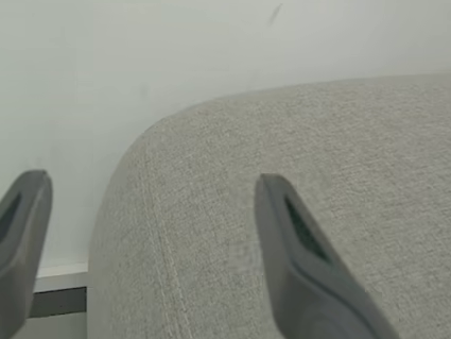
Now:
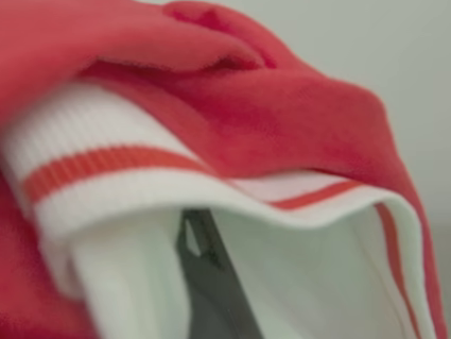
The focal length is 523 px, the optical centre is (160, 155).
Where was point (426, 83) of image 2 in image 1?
out of view
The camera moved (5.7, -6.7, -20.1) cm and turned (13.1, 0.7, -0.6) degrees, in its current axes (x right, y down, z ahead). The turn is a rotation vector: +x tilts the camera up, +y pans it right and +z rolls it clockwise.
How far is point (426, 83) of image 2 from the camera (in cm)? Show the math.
In image 1: out of view, so can't triangulate
Depth by eye ≈ 67.7 cm
